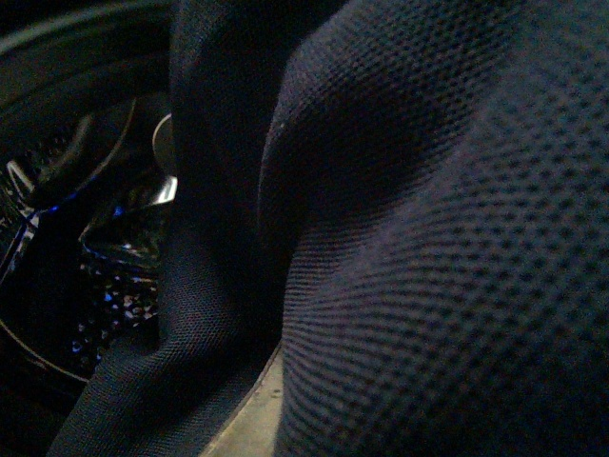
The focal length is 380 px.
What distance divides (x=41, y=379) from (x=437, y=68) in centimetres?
36.8

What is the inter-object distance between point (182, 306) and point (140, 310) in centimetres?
48.8

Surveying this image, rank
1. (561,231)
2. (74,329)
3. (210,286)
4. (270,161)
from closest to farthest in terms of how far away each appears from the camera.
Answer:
(561,231) < (270,161) < (210,286) < (74,329)

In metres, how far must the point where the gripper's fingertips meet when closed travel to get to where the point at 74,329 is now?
0.476

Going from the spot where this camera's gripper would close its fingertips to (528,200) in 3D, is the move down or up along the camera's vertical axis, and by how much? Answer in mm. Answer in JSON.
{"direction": "up", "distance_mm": 23}

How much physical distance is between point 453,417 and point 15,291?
53.2cm

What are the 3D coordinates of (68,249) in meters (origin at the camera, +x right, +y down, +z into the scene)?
(-0.332, 0.022, 0.532)

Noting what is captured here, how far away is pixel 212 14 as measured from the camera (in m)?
0.070

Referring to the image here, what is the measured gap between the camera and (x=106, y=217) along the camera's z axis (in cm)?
55.1

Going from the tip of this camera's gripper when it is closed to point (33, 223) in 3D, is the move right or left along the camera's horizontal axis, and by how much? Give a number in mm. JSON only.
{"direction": "left", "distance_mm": 361}

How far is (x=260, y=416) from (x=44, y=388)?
324mm

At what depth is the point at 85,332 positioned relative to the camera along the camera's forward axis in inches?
18.37

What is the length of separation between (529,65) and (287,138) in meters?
0.037

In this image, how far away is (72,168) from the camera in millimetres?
484

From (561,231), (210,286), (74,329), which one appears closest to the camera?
(561,231)

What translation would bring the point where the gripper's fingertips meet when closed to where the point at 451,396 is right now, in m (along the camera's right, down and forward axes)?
(0.009, 0.003, -0.052)

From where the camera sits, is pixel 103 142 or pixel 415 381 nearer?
pixel 415 381

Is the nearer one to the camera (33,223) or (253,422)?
(253,422)

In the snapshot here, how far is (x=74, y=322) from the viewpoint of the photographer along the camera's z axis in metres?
0.471

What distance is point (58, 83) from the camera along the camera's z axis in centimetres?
17.2

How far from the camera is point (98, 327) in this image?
0.482 m

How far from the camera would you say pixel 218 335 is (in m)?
0.093

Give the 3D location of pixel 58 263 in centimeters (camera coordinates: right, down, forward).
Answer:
(-33.2, 3.9, 50.9)

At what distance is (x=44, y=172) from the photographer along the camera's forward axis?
47.8 cm

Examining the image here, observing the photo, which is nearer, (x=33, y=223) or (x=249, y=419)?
(x=249, y=419)

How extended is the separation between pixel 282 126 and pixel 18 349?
1.147ft

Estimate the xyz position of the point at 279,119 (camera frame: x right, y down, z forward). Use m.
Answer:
(-0.004, -0.019, 0.064)
